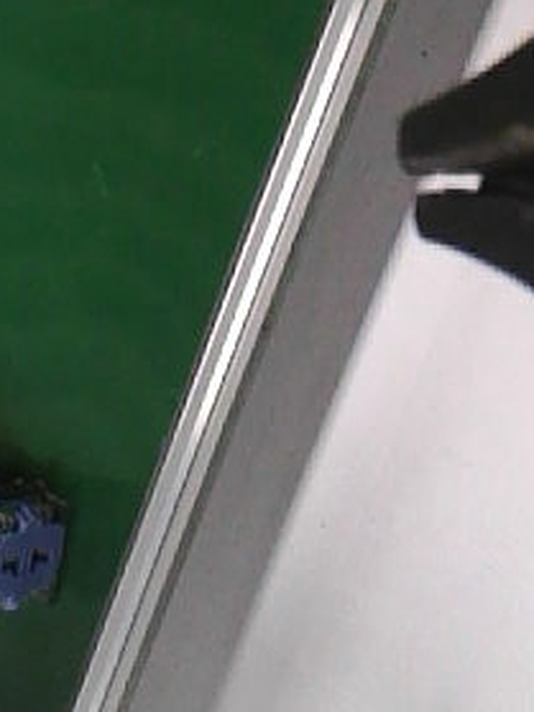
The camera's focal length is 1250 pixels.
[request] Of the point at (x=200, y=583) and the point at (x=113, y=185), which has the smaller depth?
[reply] the point at (x=113, y=185)
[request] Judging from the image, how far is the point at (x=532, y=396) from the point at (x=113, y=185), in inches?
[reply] approximately 5.2in
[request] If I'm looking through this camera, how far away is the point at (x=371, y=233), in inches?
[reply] approximately 14.9in
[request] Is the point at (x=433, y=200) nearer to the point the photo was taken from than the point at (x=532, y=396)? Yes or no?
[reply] yes
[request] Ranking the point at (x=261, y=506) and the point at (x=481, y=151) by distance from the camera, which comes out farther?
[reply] the point at (x=261, y=506)
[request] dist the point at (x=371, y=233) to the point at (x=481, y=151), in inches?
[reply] approximately 11.1in
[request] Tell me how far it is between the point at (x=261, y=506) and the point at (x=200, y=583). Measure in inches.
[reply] approximately 1.3in
